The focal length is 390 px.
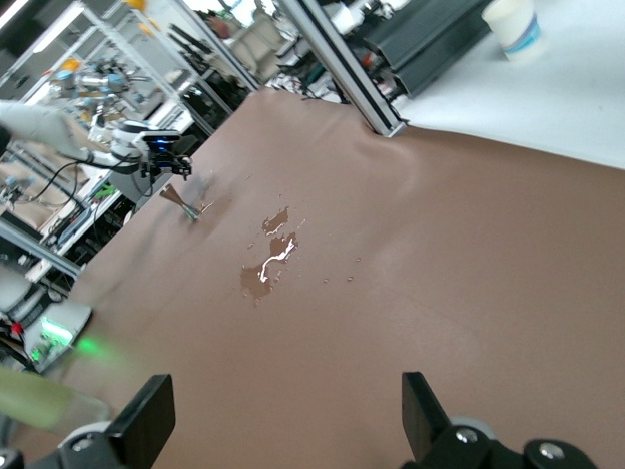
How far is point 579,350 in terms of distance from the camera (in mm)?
300

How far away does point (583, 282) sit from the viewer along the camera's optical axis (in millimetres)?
330

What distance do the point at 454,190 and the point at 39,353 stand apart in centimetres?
120.4

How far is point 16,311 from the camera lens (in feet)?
3.478

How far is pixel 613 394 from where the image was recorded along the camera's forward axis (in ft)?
0.887

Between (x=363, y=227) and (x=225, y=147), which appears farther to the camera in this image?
(x=225, y=147)

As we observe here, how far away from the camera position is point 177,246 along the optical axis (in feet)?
3.585

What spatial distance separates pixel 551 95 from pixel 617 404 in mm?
409

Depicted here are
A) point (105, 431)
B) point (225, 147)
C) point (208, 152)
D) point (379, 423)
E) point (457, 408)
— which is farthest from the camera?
point (208, 152)

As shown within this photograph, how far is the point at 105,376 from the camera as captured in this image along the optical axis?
0.851 metres

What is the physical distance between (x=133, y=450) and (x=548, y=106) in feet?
1.921

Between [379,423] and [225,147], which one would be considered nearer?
[379,423]

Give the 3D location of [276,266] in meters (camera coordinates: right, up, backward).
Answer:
(-0.062, -0.055, -0.676)

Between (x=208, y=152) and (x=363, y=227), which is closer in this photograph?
(x=363, y=227)

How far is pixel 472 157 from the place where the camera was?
524mm

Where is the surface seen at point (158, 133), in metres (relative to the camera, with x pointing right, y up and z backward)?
(-0.403, 0.264, -1.016)

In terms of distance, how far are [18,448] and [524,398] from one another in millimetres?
1099

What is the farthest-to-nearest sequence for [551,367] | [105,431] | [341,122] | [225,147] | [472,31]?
[225,147] > [341,122] > [472,31] > [551,367] > [105,431]

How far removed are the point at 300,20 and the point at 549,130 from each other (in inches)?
15.22

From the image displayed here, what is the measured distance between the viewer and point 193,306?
2.582ft

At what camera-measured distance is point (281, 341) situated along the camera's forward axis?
0.540 m

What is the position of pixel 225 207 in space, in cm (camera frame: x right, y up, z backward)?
(-23.1, 7.1, -103.7)

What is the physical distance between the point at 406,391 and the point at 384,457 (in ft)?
0.831
